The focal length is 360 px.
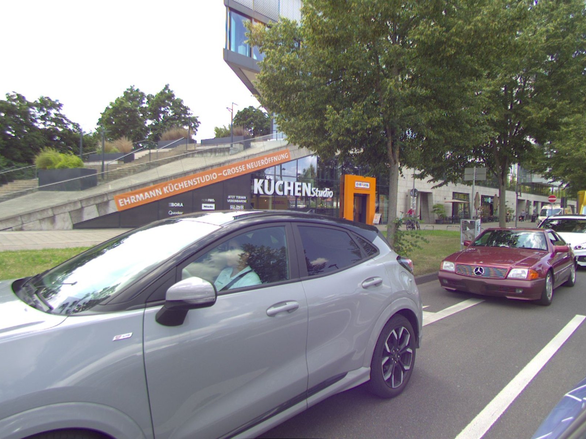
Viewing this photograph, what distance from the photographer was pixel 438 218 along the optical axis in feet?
132

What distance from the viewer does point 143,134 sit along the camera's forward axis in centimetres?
4444

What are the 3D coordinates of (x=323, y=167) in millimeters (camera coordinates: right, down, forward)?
(3865, -6420, 46665)

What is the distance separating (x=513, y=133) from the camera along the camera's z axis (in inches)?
720

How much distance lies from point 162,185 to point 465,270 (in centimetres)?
1683

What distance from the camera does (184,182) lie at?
2054 cm

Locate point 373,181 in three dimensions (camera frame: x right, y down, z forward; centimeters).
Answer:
(698, -318, 3183)

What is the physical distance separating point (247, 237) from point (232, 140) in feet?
81.6

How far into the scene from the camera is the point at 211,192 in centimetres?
2171

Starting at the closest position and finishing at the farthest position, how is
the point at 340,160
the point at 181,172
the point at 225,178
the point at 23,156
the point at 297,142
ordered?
the point at 297,142, the point at 340,160, the point at 181,172, the point at 225,178, the point at 23,156

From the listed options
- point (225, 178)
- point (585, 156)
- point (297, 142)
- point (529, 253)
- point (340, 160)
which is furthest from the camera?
point (585, 156)

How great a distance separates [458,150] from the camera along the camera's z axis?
16.2 metres

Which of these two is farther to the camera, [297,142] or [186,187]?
[186,187]

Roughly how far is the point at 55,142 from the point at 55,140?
305mm

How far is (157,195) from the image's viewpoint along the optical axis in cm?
1958

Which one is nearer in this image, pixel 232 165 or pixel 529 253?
pixel 529 253

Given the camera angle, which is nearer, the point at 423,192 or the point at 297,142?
the point at 297,142

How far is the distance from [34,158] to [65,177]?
2622mm

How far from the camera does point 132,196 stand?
18.7 m

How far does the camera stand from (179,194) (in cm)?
2041

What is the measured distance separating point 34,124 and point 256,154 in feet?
98.7

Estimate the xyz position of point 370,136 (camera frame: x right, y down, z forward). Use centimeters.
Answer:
(210, -216, 987)

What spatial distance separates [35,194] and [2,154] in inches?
862
